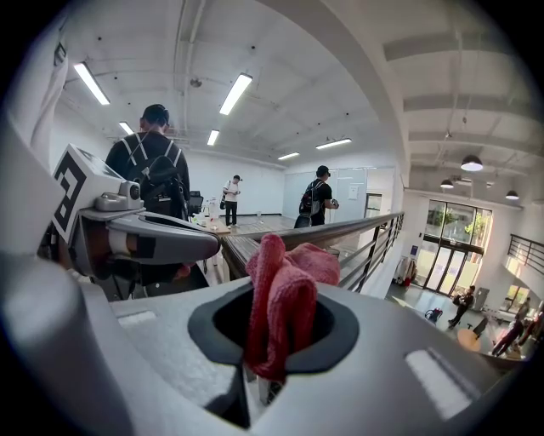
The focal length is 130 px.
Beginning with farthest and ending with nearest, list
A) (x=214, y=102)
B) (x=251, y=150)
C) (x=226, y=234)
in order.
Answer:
1. (x=251, y=150)
2. (x=214, y=102)
3. (x=226, y=234)

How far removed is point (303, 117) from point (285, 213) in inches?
170.98

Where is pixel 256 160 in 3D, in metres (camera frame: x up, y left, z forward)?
(2.343, 0.913, 5.410)

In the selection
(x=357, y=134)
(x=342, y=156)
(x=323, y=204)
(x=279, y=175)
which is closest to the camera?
(x=323, y=204)

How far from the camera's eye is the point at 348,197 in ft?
13.759

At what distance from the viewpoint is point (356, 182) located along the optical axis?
3942 mm

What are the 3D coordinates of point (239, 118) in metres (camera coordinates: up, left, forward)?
(3.041, 1.210, 3.500)

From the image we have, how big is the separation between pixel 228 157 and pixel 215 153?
1.862 ft

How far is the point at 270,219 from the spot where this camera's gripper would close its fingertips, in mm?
5578

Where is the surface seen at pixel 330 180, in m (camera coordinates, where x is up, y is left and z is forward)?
(1.297, -2.078, 4.713)

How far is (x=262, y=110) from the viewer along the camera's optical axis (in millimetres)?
3119

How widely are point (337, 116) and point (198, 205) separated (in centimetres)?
470.9

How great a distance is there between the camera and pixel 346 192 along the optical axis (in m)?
4.242

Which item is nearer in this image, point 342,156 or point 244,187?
point 342,156

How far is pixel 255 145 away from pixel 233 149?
3.232ft

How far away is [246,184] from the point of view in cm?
549.0

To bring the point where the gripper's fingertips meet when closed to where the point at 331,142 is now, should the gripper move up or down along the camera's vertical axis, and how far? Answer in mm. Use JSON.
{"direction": "up", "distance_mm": 2104}

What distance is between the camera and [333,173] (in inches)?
180.81

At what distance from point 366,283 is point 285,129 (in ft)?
16.353

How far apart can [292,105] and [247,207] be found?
4.277m

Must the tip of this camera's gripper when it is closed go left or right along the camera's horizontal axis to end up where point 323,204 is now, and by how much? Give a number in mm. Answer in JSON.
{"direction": "right", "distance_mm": 737}

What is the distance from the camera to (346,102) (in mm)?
2399

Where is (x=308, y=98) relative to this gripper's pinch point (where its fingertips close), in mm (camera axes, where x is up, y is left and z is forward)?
(2914, -804, 2409)

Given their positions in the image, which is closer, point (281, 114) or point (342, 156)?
point (281, 114)

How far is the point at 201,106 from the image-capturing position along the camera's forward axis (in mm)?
2656

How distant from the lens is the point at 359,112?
261.5cm

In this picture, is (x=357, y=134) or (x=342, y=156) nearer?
(x=357, y=134)
